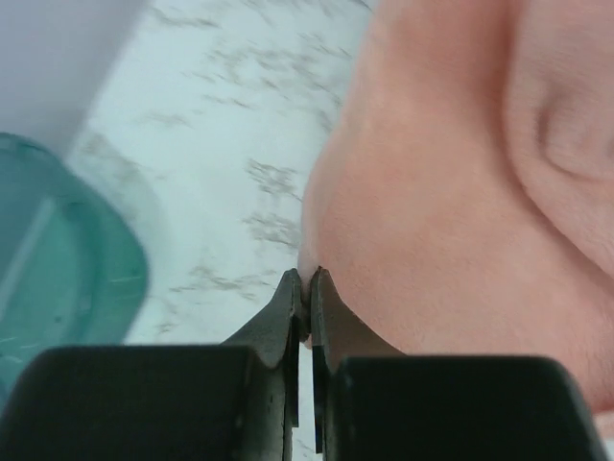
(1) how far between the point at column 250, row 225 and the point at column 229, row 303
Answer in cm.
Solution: approx. 7.0 centimeters
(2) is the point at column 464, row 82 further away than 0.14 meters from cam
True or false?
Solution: true
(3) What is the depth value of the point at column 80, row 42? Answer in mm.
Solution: approx. 391 millimeters
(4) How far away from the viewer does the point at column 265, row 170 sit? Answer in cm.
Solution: approx. 31.6 centimeters
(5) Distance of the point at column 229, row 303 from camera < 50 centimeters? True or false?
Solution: true
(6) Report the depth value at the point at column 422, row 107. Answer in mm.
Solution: approx. 213 millimeters
